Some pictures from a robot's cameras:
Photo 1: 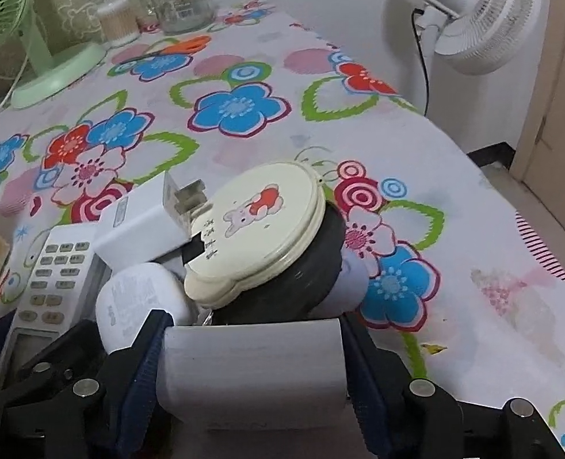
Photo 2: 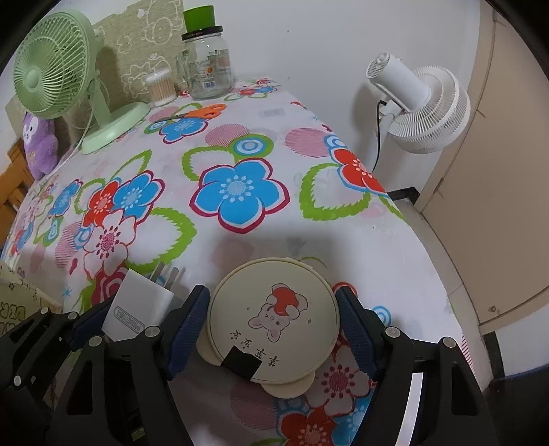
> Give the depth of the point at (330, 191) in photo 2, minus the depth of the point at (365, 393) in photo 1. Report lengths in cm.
8.3 centimetres
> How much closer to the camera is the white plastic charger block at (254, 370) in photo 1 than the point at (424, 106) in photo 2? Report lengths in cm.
24.2 centimetres
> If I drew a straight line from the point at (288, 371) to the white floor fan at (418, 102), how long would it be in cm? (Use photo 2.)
around 57.5 centimetres
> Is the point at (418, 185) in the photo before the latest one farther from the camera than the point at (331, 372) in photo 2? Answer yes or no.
yes
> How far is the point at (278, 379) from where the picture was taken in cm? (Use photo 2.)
around 8.8 centimetres
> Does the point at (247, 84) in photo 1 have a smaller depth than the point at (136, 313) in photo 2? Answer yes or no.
no
